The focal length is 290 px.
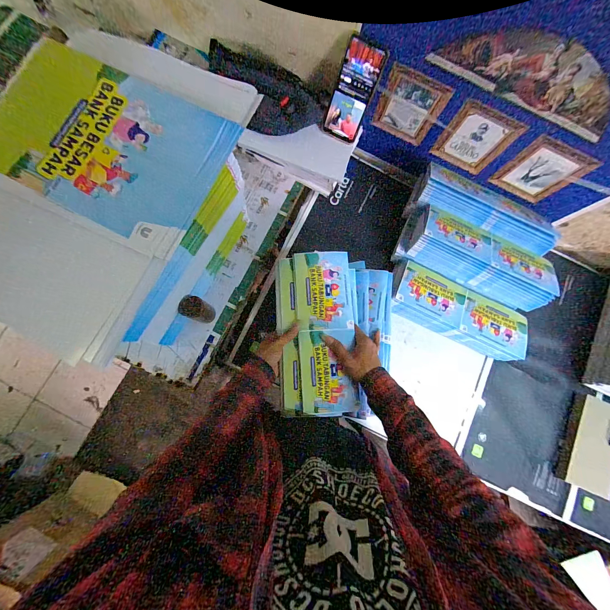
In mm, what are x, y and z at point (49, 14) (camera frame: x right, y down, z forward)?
(-664, -754, 743)

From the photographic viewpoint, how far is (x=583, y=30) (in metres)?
0.382

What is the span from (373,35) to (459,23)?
13.6 cm

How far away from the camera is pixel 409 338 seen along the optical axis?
2.262 feet

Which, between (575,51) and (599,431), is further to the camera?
(599,431)

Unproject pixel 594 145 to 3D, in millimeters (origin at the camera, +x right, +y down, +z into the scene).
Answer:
(504, -277, 497)

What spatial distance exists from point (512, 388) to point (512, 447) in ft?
0.448

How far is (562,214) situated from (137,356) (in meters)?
0.989

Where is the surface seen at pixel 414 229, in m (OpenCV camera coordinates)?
(0.260, -0.180, 0.677)

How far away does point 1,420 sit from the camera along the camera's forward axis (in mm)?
1337

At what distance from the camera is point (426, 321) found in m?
0.645

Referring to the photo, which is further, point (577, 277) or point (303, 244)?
point (577, 277)

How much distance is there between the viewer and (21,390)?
1.392 m

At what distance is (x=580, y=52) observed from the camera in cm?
40.2

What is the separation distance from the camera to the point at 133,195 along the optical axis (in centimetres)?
39.5

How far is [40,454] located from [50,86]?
1.656 meters

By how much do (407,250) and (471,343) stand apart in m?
0.257

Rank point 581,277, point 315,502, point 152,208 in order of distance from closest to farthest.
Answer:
1. point 315,502
2. point 152,208
3. point 581,277

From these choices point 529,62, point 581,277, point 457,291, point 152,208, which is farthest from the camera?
point 581,277

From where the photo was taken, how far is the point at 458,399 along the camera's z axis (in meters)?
0.680

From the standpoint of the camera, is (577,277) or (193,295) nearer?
(193,295)

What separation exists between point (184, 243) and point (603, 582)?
140.6 centimetres

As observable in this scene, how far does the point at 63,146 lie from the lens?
402 mm
